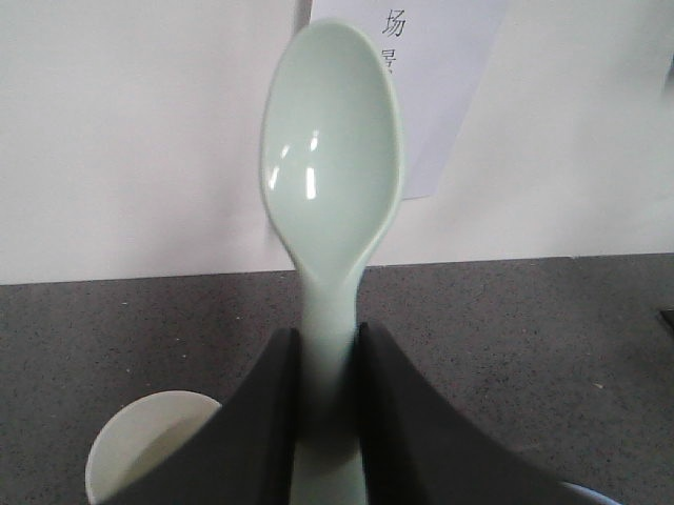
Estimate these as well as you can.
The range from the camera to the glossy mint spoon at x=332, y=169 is 0.131m.
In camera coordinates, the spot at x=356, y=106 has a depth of 0.134m.
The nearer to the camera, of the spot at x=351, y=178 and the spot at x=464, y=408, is the spot at x=351, y=178.
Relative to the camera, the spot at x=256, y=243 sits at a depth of 0.586m.
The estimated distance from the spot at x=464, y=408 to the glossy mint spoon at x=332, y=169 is 0.453m.
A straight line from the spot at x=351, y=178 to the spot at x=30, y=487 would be 0.419m long.
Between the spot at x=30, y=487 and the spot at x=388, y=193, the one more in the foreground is the spot at x=388, y=193.
